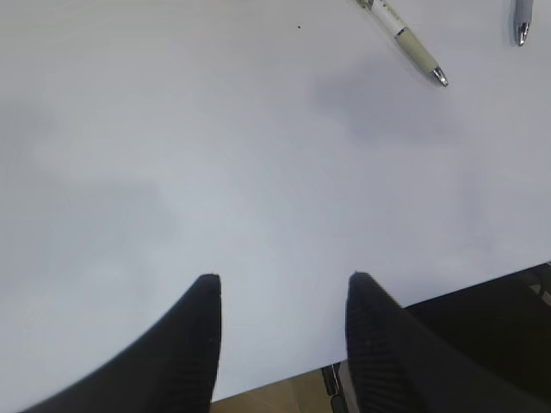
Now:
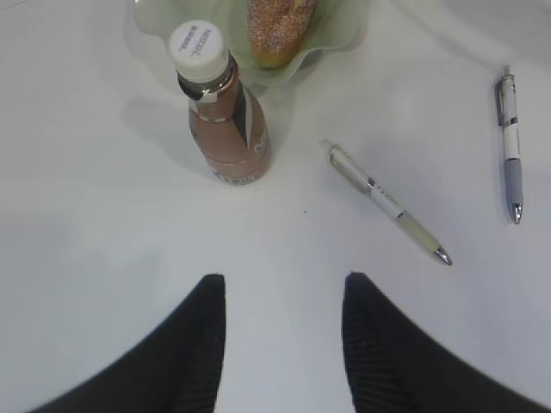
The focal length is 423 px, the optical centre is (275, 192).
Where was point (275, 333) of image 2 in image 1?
[262, 150]
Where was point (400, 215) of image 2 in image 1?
[401, 32]
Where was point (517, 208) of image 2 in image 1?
[523, 30]
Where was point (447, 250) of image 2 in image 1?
[444, 71]
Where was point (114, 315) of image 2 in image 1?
[96, 128]
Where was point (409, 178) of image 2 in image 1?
out of view
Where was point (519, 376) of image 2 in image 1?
[496, 193]
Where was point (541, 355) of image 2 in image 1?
[520, 175]
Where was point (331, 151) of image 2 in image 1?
out of view
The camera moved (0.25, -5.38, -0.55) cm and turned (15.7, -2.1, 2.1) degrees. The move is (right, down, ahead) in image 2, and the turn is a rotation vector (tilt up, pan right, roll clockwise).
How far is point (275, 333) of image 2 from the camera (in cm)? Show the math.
Match in image 1: (262, 150)
Lens distortion: small
Without the rotation = (262, 150) rotated by (-15.7, 2.1, -2.1) degrees = (278, 267)
Disparity in y = 267 - 333 = -66 px
Pixels from centre = 267 - 192 = 75 px
Depth = (focal length × move down - pixels from centre × move ahead) / disparity = (423 × (-5.38) - 75 × (-0.55)) / (-66) = (-2275.74 - (-41.25)) / (-66) = -2234.49 / (-66) = 33.9 cm
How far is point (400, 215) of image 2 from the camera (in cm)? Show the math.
Match in image 1: (401, 32)
Lens distortion: small
Without the rotation = (401, 32) rotated by (-15.7, 2.1, -2.1) degrees = (406, 149)
Disparity in y = 149 - 215 = -66 px
Pixels from centre = 149 - 192 = -43 px
Depth = (focal length × move down - pixels from centre × move ahead) / disparity = (423 × (-5.38) - (-43) × (-0.55)) / (-66) = (-2275.74 - 23.65) / (-66) = -2299.39 / (-66) = 34.8 cm
